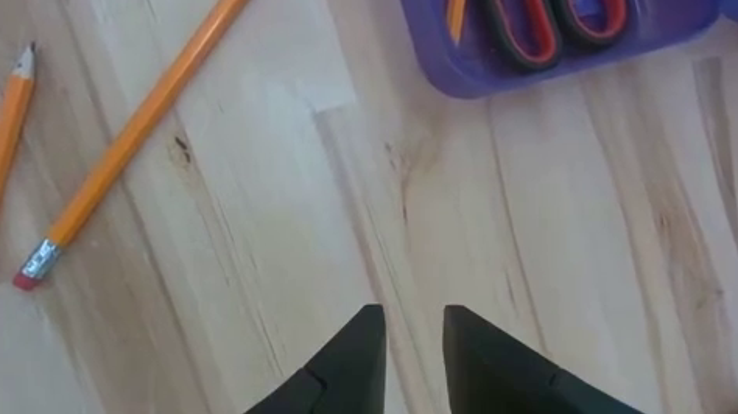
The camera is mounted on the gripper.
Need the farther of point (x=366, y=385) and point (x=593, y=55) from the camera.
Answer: point (x=593, y=55)
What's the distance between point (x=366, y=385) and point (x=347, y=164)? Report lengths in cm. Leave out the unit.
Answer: 15.1
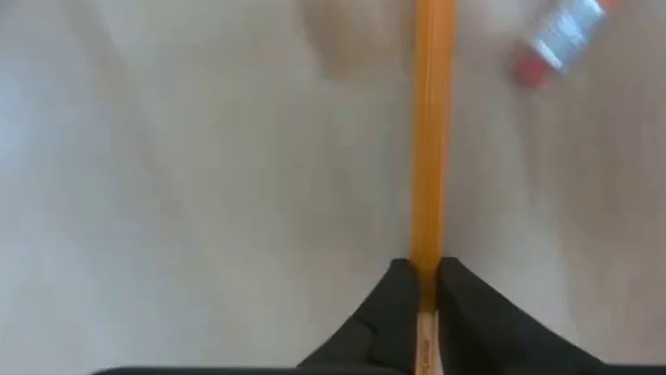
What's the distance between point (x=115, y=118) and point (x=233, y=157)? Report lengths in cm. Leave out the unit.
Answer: 2.9
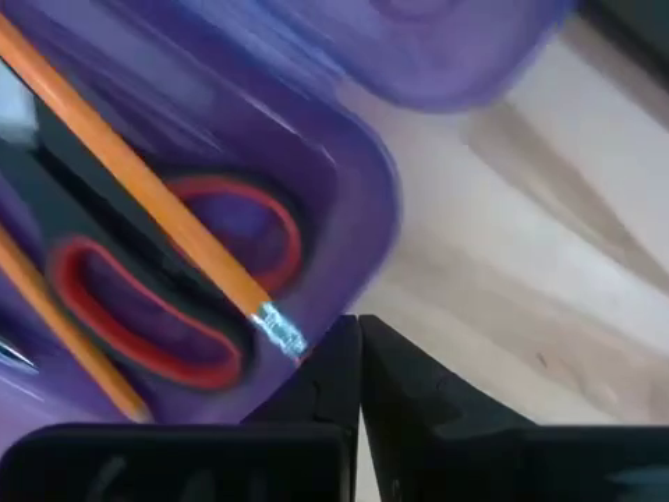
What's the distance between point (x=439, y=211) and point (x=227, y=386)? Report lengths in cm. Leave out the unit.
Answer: 8.6
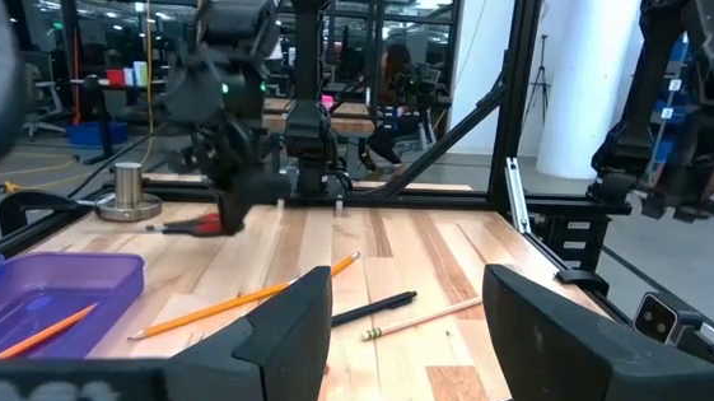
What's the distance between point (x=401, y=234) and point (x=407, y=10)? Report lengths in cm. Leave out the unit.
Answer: 407.6
